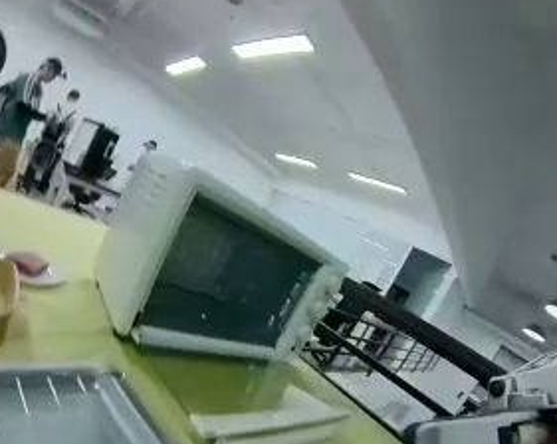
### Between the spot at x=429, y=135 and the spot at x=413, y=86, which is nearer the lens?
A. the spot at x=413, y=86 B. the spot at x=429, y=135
A. the spot at x=413, y=86

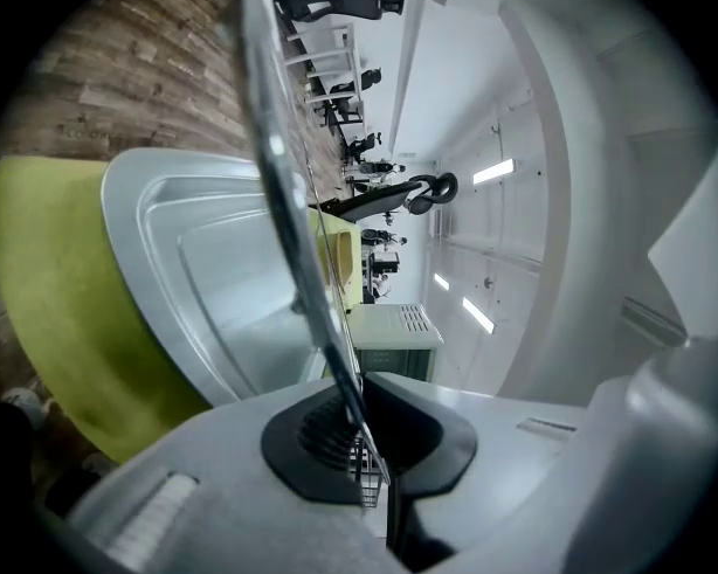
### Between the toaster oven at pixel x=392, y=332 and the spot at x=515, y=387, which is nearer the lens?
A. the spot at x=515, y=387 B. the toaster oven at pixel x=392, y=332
B. the toaster oven at pixel x=392, y=332

